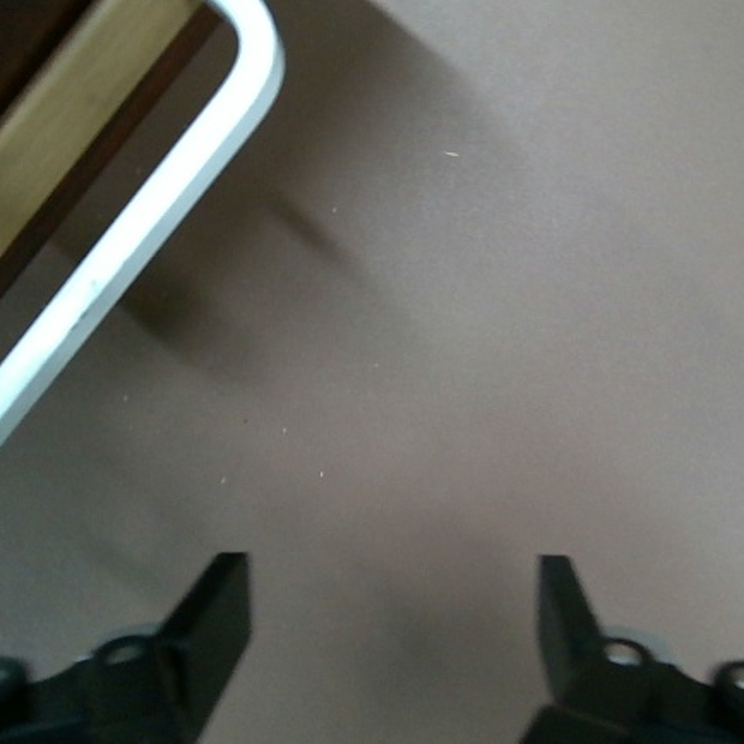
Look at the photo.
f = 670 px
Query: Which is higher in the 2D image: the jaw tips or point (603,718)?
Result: the jaw tips
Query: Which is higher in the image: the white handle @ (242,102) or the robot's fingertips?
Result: the white handle @ (242,102)
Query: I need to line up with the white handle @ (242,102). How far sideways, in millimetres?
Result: left 32
